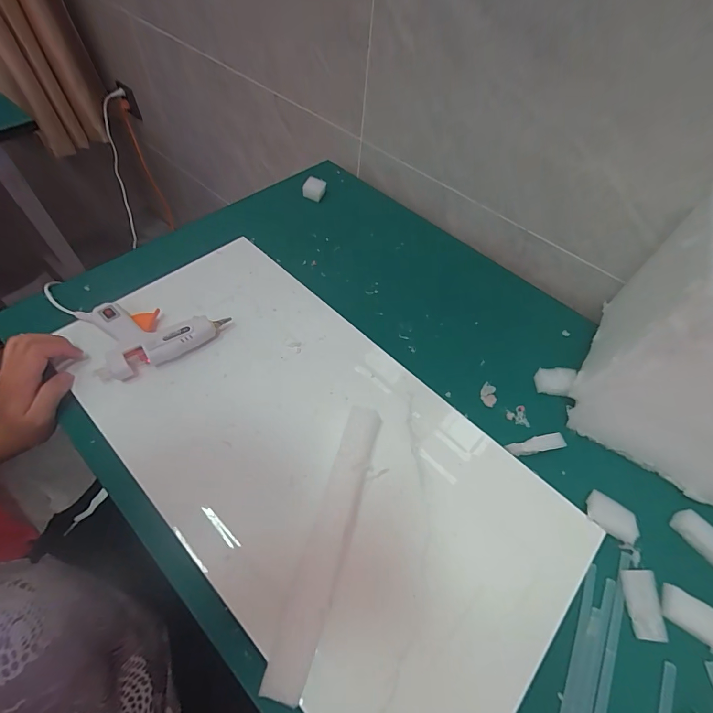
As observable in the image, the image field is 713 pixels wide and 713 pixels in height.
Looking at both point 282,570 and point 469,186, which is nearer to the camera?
point 282,570

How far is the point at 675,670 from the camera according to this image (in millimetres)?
325

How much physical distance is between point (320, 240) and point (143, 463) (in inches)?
16.01

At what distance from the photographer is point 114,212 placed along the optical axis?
141.0 cm

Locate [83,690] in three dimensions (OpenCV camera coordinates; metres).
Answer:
(-0.213, 0.260, 0.293)

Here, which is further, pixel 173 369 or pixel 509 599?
pixel 173 369

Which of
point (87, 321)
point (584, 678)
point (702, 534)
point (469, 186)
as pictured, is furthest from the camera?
point (469, 186)

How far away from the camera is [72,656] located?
0.957 feet

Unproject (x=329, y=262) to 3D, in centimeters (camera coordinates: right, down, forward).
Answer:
(-4.2, -14.5, 58.2)

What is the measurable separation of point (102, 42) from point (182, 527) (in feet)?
4.72

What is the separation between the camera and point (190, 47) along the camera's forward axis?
2.825 ft

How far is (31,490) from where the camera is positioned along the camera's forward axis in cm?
104.8

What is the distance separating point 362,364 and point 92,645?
0.36 meters

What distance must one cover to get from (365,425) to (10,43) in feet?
4.62

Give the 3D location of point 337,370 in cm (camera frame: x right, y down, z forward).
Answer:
(-2.4, 1.7, 46.2)

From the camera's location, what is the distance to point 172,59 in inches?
37.40

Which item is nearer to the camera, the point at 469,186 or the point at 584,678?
the point at 584,678

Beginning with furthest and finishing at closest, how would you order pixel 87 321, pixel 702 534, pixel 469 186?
1. pixel 469 186
2. pixel 87 321
3. pixel 702 534

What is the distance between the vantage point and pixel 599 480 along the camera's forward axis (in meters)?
0.42

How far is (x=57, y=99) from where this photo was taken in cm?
112.6

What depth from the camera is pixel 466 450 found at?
41.9cm

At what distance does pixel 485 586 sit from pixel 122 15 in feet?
4.75

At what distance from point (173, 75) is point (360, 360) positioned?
1.03 m
